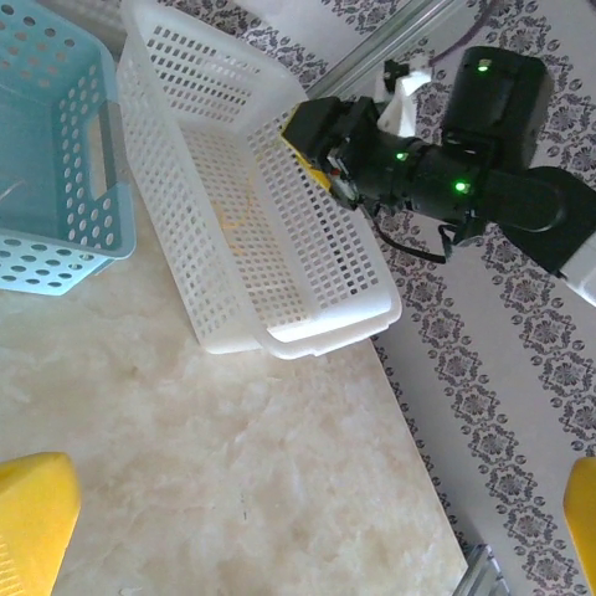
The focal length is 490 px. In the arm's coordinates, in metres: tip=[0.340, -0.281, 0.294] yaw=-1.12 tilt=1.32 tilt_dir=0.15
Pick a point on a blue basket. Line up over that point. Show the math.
Blue basket: at (22, 108)
Going straight down, the gripper lands: left of the image
Error right in the image ≈ -0.089 m, ignoring height (the point only appears right of the landing spot because of the viewpoint)
Error up in the image ≈ 0.353 m
Image right, in the arm's axes = (cos(yaw), sin(yaw)) = (cos(-1.12), sin(-1.12)) = (0.436, -0.900)
Image up, in the arm's axes = (-sin(yaw), cos(yaw)) = (0.900, 0.436)
Move = error right × image right + error up × image up = -0.089 × (0.436, -0.900) + 0.353 × (0.900, 0.436) = (0.279, 0.234) m
New position = tip + move = (0.340, -0.281) + (0.279, 0.234) = (0.619, -0.047) m
Distance to move = √(0.279² + 0.234²) = 0.364 m
Lined up before the move (within 0.02 m)? 0.364 ≥ 0.02, so no
